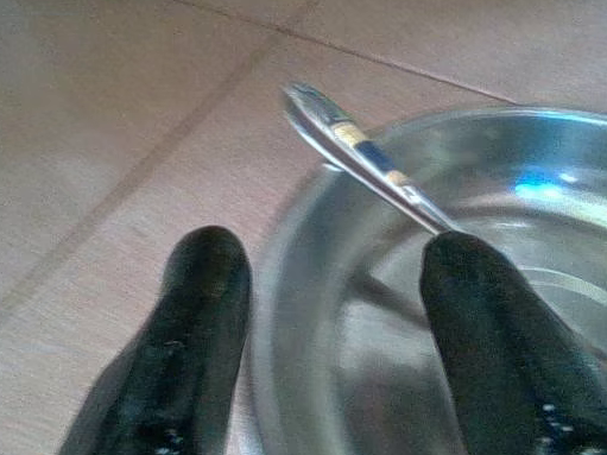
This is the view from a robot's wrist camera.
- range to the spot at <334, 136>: 16.3 centimetres.
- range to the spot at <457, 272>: 8.7 centimetres.
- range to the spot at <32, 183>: 18.2 centimetres.
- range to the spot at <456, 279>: 8.7 centimetres.
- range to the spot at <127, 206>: 17.5 centimetres.
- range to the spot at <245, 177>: 17.8 centimetres.
